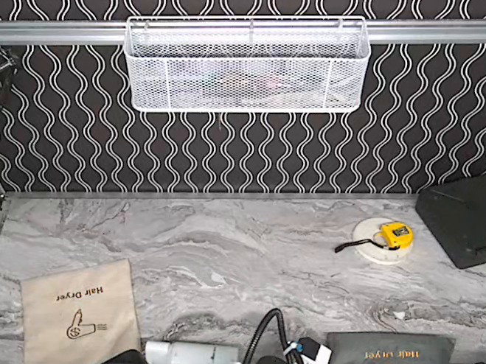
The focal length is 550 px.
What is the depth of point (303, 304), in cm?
105.1
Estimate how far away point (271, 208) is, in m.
1.22
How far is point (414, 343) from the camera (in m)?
0.94
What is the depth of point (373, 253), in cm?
112.5
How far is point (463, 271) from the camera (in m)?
1.10
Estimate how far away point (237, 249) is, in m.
1.13
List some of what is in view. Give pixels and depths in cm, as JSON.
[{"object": "white round coaster", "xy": [369, 228], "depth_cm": 116.8}, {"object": "black hard case", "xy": [476, 224], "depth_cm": 111.8}, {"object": "yellow tape measure", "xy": [398, 235], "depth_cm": 112.5}]
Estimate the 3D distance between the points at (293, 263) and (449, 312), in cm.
31.1
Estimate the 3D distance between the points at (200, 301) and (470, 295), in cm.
52.5
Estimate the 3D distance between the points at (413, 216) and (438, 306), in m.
0.23
